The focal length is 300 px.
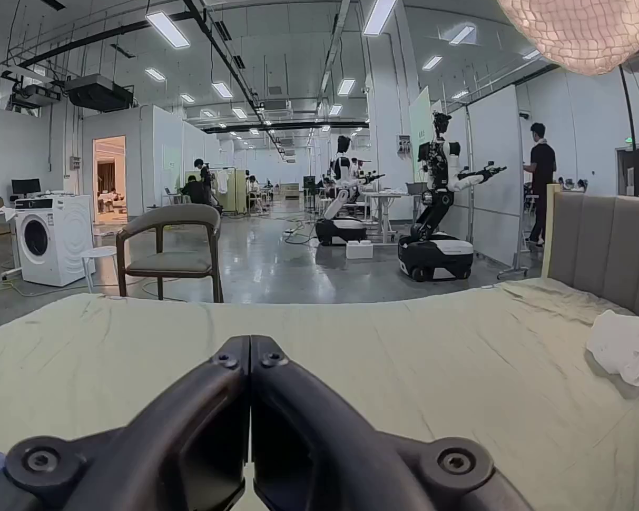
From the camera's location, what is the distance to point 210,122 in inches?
288.45

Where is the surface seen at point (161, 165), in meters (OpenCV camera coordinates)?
(-3.807, -2.162, 6.299)

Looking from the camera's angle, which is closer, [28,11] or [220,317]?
[220,317]

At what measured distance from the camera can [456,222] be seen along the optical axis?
149.83 inches

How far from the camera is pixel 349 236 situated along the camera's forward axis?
407.2 centimetres

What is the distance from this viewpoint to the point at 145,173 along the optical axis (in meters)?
6.100

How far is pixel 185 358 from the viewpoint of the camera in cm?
63.5

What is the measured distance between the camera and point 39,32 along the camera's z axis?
330.0cm

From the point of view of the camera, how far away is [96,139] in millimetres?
5748

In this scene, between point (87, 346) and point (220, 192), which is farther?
point (220, 192)

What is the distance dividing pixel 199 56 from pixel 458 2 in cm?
654.5

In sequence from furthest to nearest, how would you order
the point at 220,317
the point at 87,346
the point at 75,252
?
the point at 75,252 → the point at 220,317 → the point at 87,346

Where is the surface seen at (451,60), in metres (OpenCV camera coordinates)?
(4.061, -5.147, 6.792)

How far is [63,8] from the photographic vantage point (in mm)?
3021

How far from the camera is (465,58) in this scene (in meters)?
6.748

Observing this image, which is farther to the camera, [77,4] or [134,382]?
[77,4]

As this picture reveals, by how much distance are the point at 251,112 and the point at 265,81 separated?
43.49 inches

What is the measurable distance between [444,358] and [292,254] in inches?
131.46

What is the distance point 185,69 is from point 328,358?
843.5cm

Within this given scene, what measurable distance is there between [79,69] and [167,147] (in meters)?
3.294

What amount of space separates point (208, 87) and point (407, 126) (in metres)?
5.665

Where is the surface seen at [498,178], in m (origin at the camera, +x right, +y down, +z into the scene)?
(1.934, -0.714, 2.801)

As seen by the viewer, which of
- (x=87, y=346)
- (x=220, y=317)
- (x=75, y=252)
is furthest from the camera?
(x=75, y=252)
